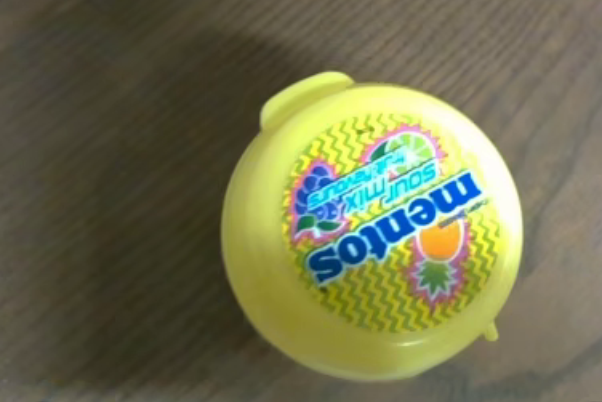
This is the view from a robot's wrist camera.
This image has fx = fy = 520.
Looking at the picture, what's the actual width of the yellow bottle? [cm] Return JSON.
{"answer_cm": 5.4}

